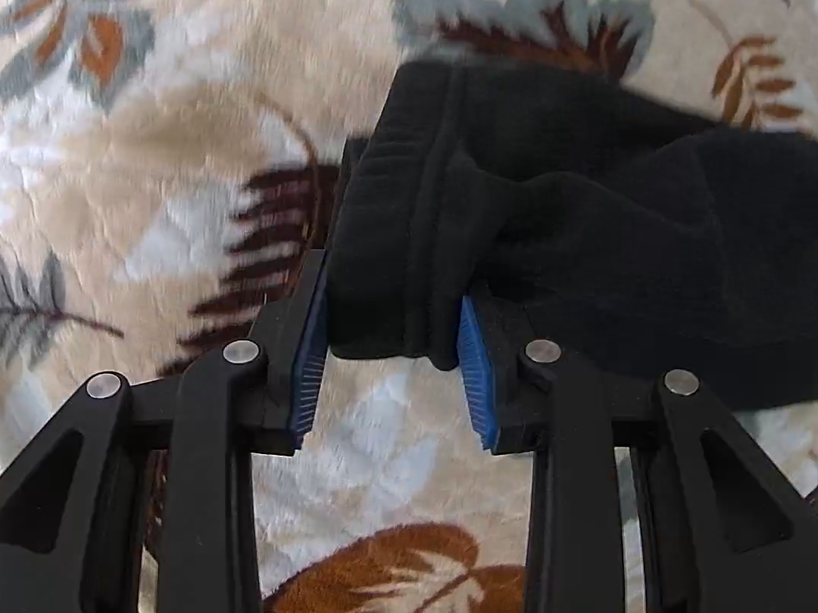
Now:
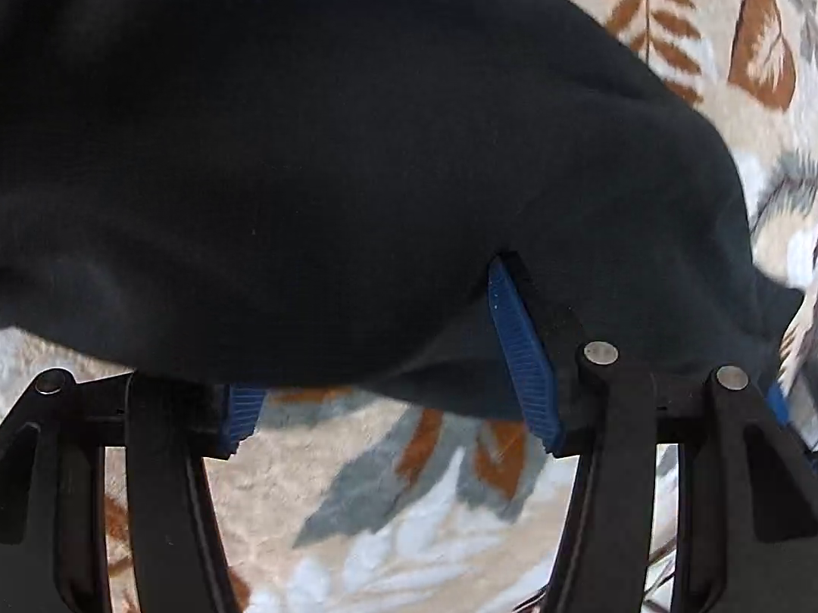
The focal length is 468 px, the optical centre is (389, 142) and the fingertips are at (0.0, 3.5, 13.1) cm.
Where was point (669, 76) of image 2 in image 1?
[778, 128]
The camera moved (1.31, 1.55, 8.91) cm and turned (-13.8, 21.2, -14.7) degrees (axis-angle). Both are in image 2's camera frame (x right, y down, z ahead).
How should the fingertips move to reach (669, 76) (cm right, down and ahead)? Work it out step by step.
Match in image 1: (778, 128)
Lens distortion: too large to triangulate
Depth by eye ≈ 20.3 cm
Right of the camera ≈ 14.1 cm
Down from the camera ≈ -3.3 cm
Offset = (right, down, depth) − fingertips = (14.1, -3.3, 20.3) − (0.0, 3.5, 13.1) = (14.1, -6.8, 7.2) cm
Between the fingers? no
